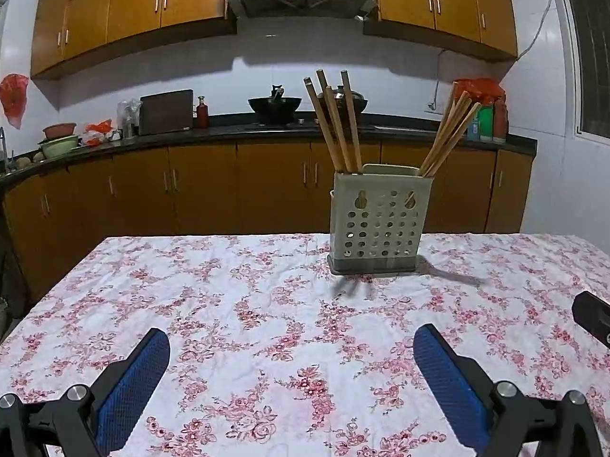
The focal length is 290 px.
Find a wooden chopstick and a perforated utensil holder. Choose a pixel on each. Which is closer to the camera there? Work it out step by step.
Wooden chopstick: at (328, 136), depth ~ 31.2 cm
Perforated utensil holder: at (378, 209), depth ~ 36.8 cm
Depths: 31.2 < 36.8
Closer to the camera: wooden chopstick
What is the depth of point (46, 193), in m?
1.248
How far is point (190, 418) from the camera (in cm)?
19.7
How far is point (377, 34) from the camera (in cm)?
161.0
